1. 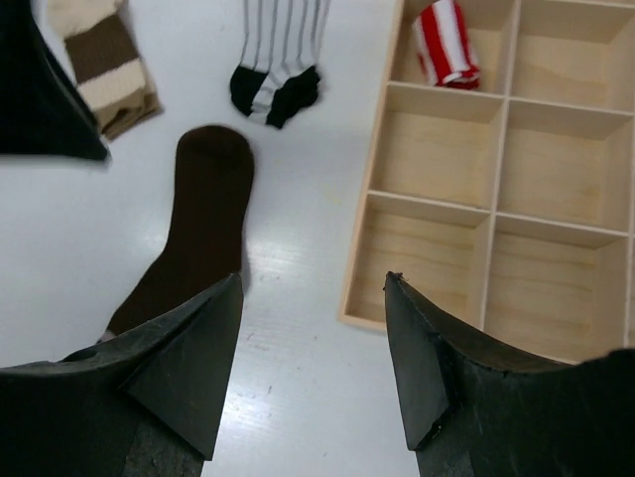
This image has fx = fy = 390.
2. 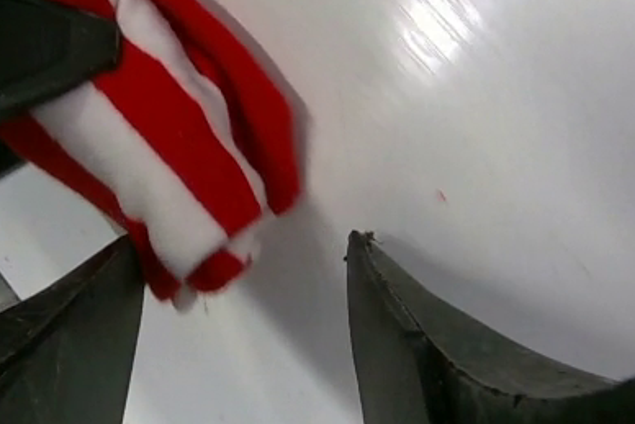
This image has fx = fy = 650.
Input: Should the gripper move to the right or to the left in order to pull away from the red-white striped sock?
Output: Right
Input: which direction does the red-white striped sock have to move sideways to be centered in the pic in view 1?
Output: Left
